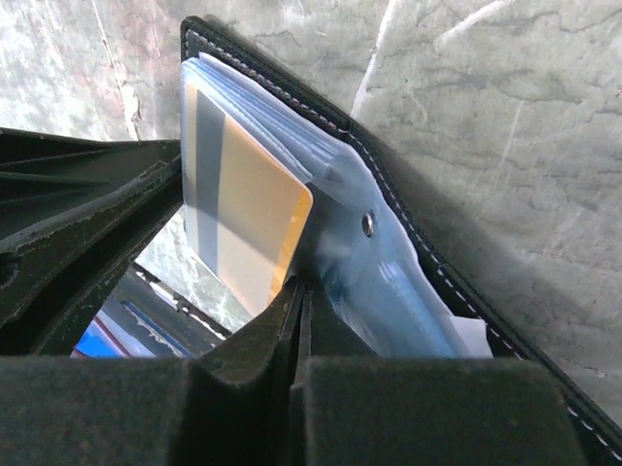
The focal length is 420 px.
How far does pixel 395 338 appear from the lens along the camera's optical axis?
119 mm

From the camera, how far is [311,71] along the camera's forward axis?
0.11m

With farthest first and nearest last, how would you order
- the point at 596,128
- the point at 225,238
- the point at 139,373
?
the point at 225,238 > the point at 596,128 > the point at 139,373

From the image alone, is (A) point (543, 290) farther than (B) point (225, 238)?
No

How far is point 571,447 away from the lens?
0.095 ft

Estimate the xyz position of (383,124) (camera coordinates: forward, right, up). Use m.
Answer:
(0.100, 0.017, 0.026)

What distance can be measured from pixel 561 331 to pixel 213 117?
0.352 feet

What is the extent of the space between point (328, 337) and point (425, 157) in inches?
1.83

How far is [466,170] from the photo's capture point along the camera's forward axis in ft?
0.30

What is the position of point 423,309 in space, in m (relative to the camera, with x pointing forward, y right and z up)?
(0.111, 0.030, -0.020)

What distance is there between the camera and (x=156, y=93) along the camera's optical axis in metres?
0.16

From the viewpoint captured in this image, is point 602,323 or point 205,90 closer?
point 602,323

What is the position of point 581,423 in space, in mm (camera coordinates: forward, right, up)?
(99, 65, -46)

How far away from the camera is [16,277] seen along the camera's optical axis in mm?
102

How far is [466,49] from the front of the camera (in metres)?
0.08

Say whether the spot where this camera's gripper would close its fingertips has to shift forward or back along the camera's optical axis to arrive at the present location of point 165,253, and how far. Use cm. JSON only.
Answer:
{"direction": "forward", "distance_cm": 9.6}

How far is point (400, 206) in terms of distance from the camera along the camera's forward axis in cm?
10.5

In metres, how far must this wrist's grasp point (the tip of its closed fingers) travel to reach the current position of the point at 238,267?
0.03

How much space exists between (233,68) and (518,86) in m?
0.07

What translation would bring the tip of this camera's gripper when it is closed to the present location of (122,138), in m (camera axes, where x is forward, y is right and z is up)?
(0.052, -0.087, 0.063)

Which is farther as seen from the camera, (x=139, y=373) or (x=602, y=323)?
(x=602, y=323)

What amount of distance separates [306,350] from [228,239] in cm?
8.0

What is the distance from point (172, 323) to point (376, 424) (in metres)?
0.30

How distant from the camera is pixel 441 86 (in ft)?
0.28

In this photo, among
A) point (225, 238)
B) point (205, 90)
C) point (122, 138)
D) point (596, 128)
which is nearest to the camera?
point (596, 128)

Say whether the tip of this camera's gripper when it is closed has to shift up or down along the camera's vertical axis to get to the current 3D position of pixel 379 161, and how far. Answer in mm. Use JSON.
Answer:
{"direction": "up", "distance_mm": 36}
